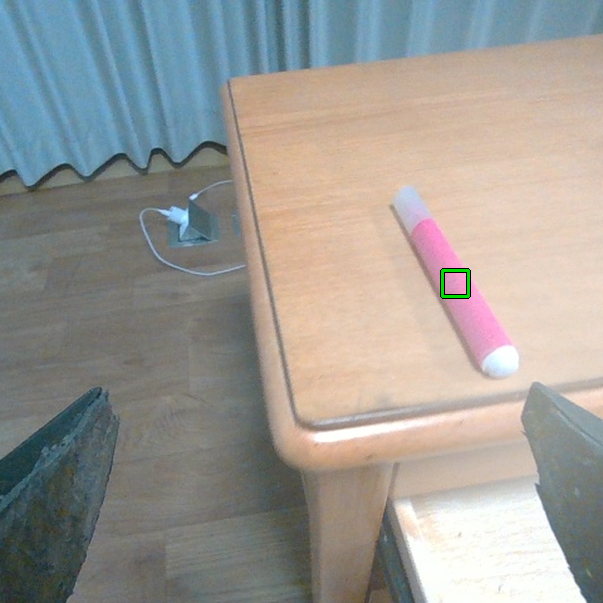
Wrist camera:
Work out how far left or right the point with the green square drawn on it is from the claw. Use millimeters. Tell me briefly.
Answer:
Something like 83 millimetres right.
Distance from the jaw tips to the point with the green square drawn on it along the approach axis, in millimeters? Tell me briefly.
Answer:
Approx. 136 millimetres.
